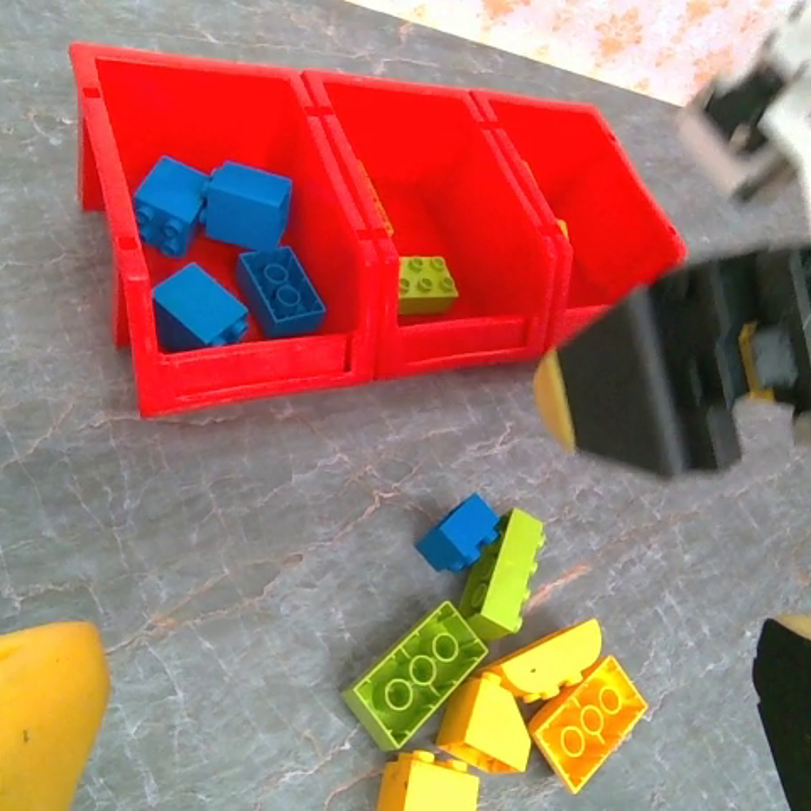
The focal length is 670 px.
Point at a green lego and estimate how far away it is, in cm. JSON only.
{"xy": [428, 286], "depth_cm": 41.7}
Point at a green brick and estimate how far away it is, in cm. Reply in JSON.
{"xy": [394, 700], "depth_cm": 29.7}
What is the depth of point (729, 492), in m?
0.476
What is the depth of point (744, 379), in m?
0.198
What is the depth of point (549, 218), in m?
0.402
